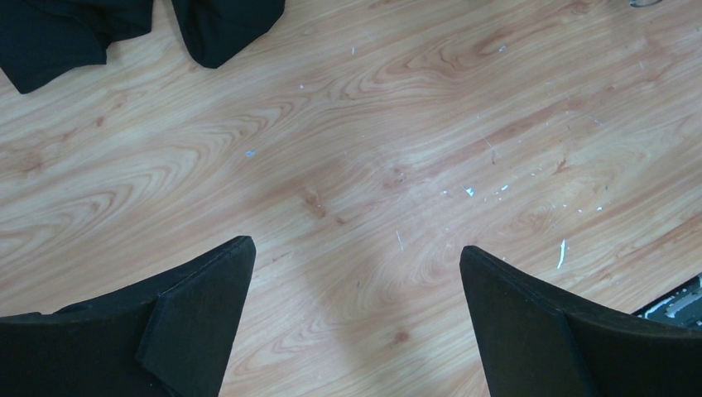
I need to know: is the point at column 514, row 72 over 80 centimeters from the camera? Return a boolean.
false

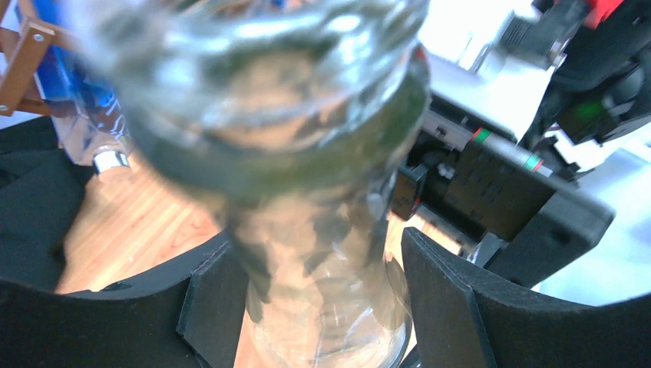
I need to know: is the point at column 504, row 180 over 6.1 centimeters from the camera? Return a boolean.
true

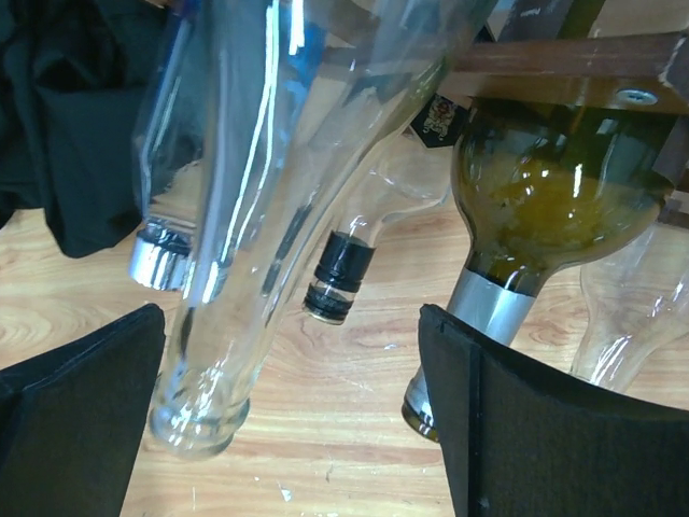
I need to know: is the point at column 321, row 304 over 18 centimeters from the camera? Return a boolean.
true

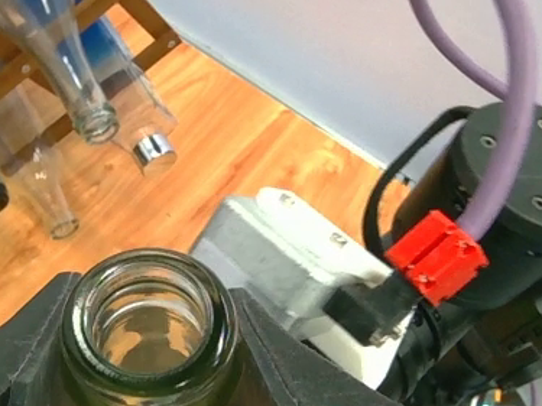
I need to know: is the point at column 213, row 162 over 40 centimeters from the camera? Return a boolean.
true

